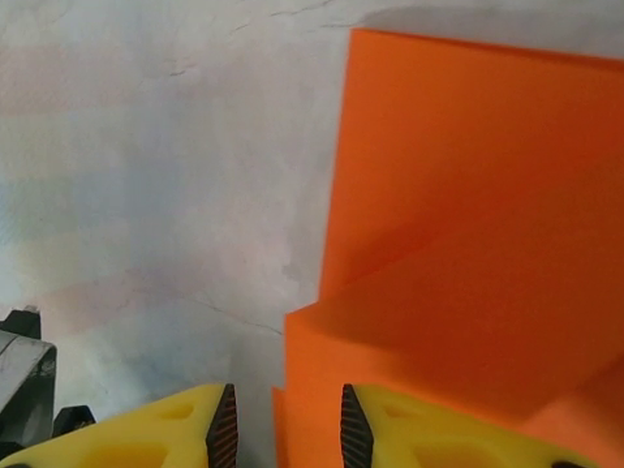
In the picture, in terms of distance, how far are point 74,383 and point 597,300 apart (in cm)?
33.1

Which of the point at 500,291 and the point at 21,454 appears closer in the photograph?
the point at 21,454

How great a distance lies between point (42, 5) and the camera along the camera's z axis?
0.237 meters

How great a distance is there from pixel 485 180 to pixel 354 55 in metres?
0.040

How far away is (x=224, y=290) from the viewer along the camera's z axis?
0.172m

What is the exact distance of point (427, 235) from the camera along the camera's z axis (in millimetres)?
108

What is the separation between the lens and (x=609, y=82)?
7.7 cm

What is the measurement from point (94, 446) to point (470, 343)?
0.068 metres

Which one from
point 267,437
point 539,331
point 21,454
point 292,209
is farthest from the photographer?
point 267,437

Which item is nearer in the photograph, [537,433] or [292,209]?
[537,433]

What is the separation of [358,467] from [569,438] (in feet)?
0.130

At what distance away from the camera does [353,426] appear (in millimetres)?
82

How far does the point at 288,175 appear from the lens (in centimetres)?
13.7

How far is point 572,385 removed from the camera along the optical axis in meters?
0.088

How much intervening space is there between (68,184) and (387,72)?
0.212m

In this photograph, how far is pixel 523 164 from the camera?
0.292 ft

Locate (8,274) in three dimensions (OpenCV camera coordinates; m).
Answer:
(-0.252, 0.034, 0.409)

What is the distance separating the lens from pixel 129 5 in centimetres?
17.7

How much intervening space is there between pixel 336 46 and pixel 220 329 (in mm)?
107

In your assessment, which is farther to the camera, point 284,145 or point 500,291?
point 284,145

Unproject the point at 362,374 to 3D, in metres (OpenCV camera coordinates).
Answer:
(0.012, 0.033, 0.121)

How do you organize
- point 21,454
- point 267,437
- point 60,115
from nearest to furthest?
point 21,454
point 267,437
point 60,115

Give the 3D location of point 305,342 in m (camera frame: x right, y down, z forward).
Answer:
(-0.002, 0.028, 0.135)
